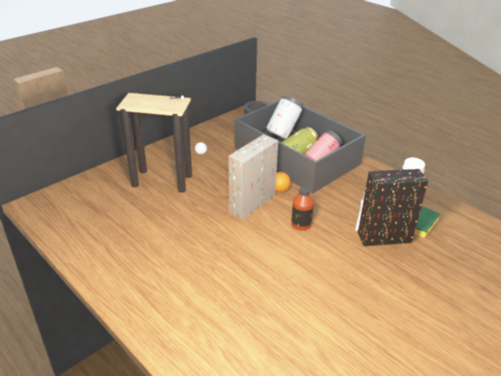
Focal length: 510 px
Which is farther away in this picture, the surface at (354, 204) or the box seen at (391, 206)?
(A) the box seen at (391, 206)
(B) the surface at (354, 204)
(B) the surface at (354, 204)
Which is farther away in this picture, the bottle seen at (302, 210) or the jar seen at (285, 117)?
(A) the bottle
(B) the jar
(B) the jar
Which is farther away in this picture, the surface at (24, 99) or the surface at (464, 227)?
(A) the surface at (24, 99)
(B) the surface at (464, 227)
(A) the surface at (24, 99)
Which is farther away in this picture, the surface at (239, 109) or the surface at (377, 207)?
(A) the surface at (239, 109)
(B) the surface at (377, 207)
(A) the surface at (239, 109)
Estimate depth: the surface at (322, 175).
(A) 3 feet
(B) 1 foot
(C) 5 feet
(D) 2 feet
(C) 5 feet
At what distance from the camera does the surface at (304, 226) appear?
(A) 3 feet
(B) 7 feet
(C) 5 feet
(C) 5 feet
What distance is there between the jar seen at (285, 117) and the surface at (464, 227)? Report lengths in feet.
2 feet
